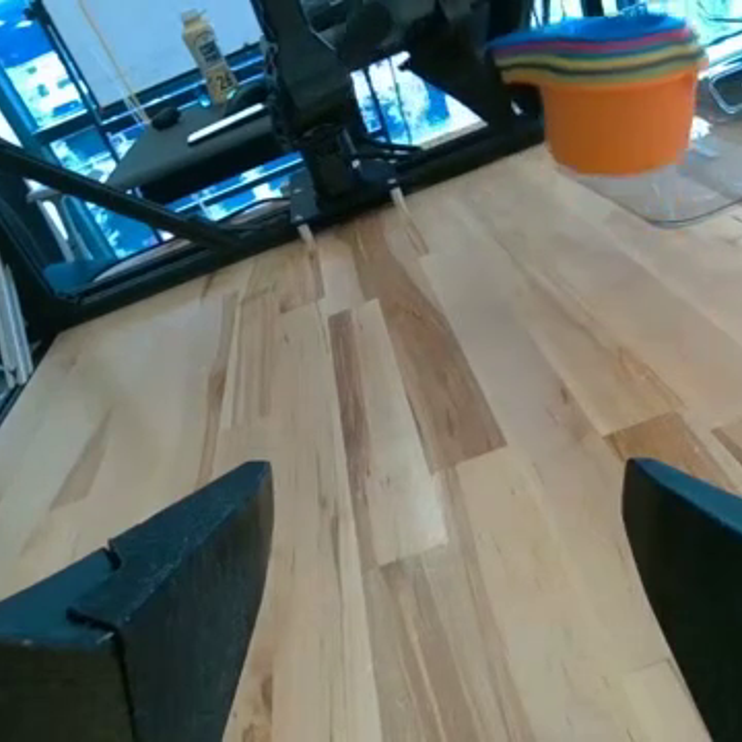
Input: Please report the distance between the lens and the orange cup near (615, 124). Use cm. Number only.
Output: 34.7
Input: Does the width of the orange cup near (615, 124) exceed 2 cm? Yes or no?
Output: yes
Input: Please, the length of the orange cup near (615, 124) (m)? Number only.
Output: 0.076
